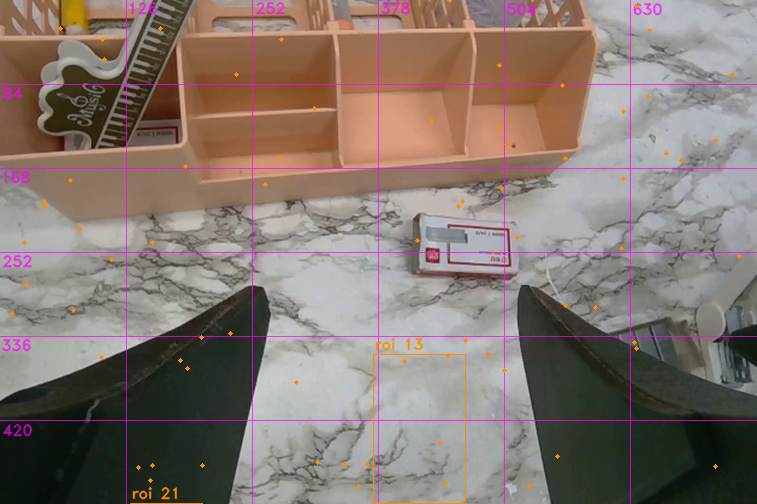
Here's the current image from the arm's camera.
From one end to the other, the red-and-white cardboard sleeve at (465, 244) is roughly seven centimetres.
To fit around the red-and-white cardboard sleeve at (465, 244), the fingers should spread four centimetres.
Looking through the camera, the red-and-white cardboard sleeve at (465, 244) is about thirty-four centimetres away.
